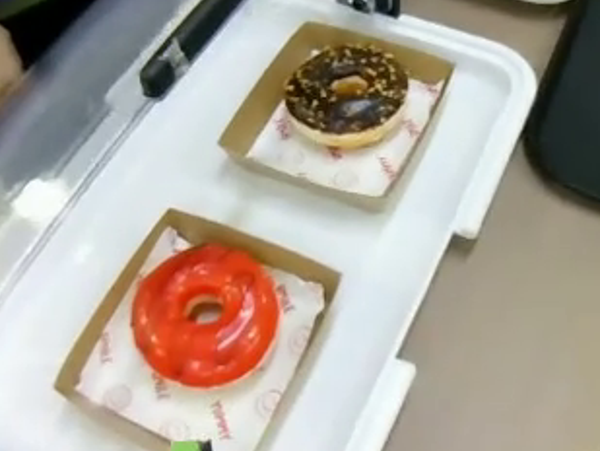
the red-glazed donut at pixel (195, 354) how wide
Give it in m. 0.089
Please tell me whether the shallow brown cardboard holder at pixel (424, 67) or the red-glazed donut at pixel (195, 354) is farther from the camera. shallow brown cardboard holder
